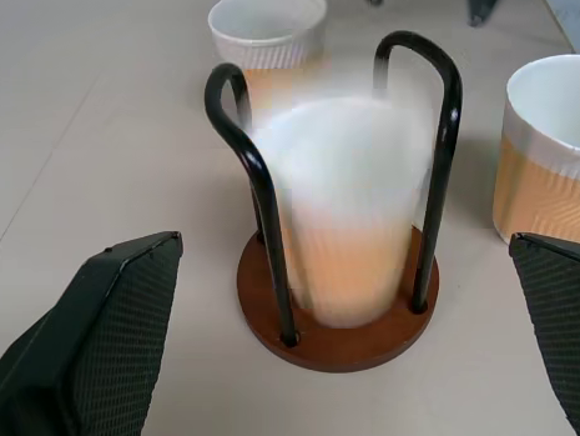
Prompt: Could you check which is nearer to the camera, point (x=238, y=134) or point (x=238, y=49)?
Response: Point (x=238, y=134)

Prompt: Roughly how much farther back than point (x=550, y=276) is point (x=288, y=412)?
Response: Approximately 13.3 cm

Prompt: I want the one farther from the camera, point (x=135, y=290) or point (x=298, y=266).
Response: Point (x=298, y=266)

